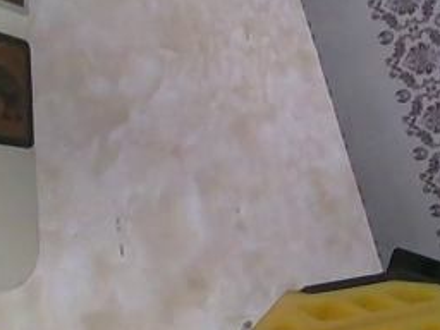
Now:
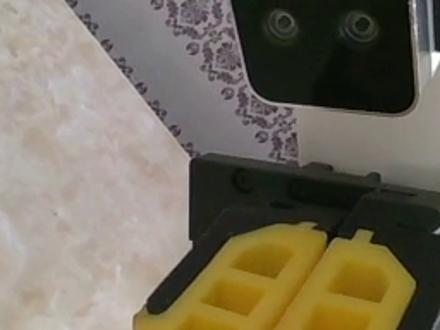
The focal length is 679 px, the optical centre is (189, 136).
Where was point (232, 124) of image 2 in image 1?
[412, 186]
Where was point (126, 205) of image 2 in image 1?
[297, 227]
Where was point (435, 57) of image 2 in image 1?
moved
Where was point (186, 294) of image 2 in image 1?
moved
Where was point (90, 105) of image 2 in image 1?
[294, 114]
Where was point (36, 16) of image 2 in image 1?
[274, 7]
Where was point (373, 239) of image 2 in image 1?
moved
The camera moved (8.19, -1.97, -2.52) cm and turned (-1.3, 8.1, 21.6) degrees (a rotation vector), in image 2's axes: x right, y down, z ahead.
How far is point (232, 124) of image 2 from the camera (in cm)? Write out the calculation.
Same point in image 1: (412, 186)
Lens distortion: small
With the camera's turn undone = (412, 186) rotated by (1.3, -8.1, -21.6) degrees = (312, 104)
Disparity in x = 312 - 232 = 80 px
Pixels from centre = 312 - 189 = 123 px
Depth = (focal length * move right - pixels from centre * move ahead) / disparity = (679 * 8.19 - 123 * (-2.52)) / 80 = (5561.01 - (-309.96)) / 80 = 5870.97 / 80 = 73.4 cm
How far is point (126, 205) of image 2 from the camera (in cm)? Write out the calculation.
Same point in image 1: (297, 227)
Lens distortion: small
With the camera's turn undone = (297, 227) rotated by (1.3, -8.1, -21.6) degrees = (225, 183)
Disparity in x = 225 - 126 = 99 px
Pixels from centre = 225 - 189 = 36 px
Depth = (focal length * move right - pixels from centre * move ahead) / disparity = (679 * 8.19 - 36 * (-2.52)) / 99 = (5561.01 - (-90.72)) / 99 = 5651.73 / 99 = 57.1 cm
